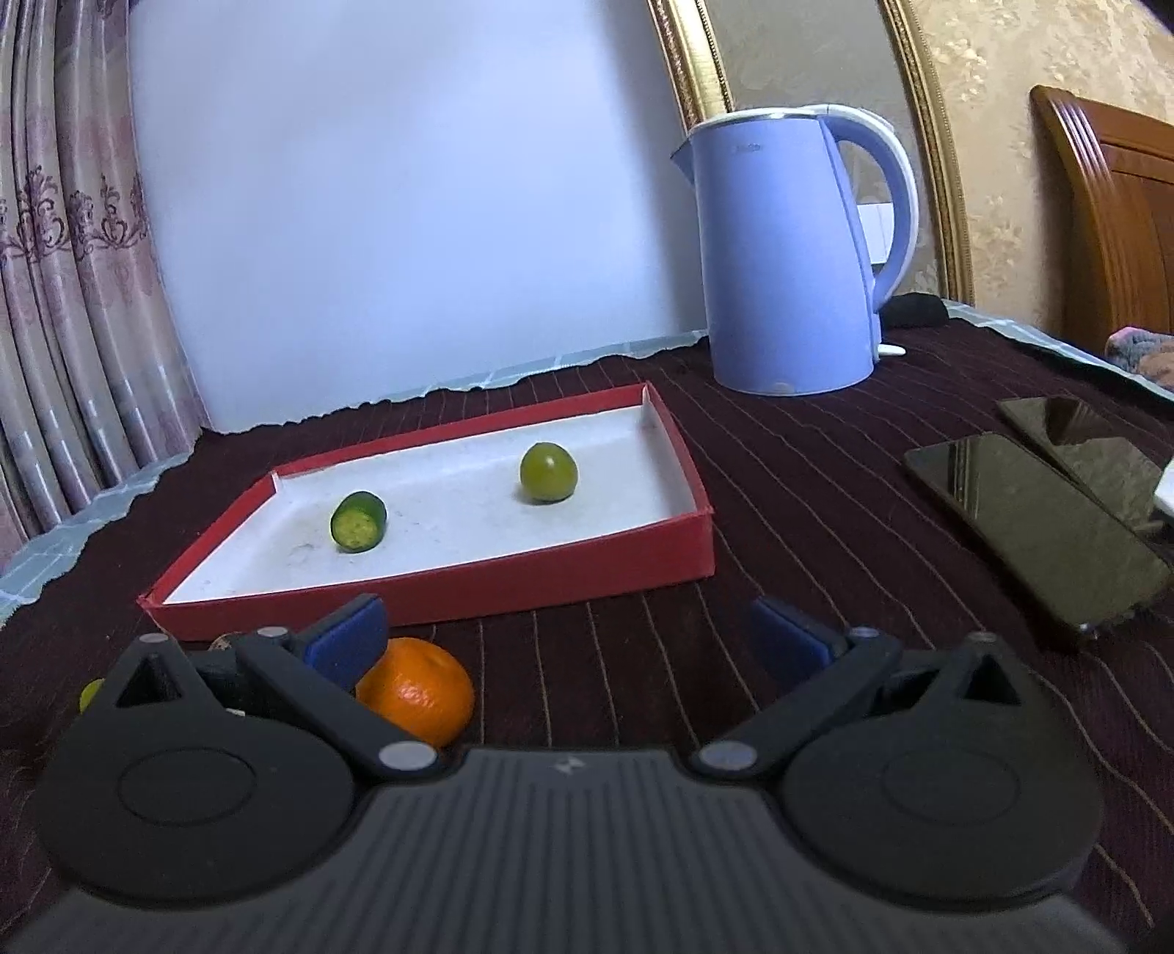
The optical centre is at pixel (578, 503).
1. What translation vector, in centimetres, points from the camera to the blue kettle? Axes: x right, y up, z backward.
[17.5, 16.7, -37.7]
